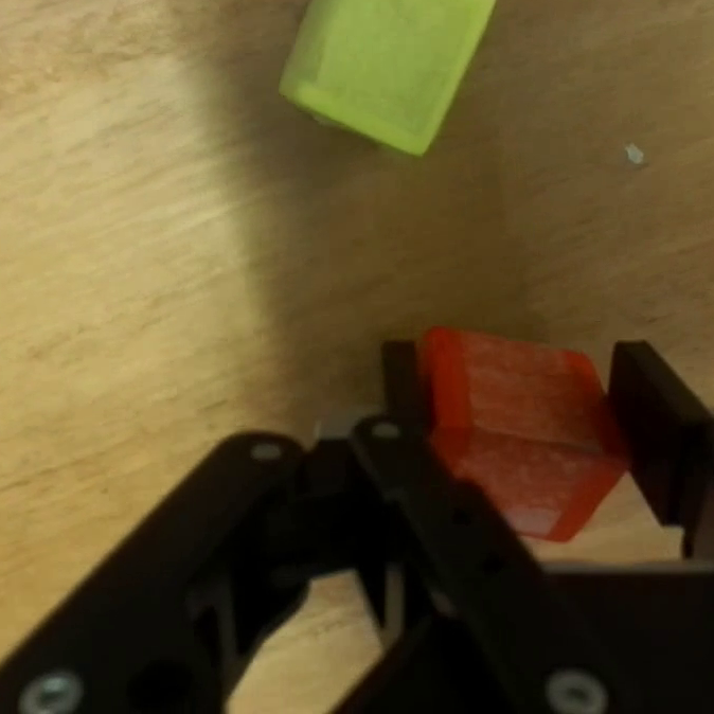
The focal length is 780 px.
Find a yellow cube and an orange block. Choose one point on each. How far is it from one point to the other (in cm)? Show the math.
Yellow cube: at (396, 52), depth ≈ 14.0 cm
Orange block: at (534, 408), depth ≈ 15.1 cm
Gap across the image ≈ 7.0 cm
Depth gap = 15.1 − 14.0 = 1.1 cm
Distance = √(gap across the image² + depth gap²) = √(7.0² + 1.1²) = 7.1 cm
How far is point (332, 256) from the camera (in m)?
0.18
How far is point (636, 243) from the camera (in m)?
0.18
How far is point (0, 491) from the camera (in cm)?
19.1
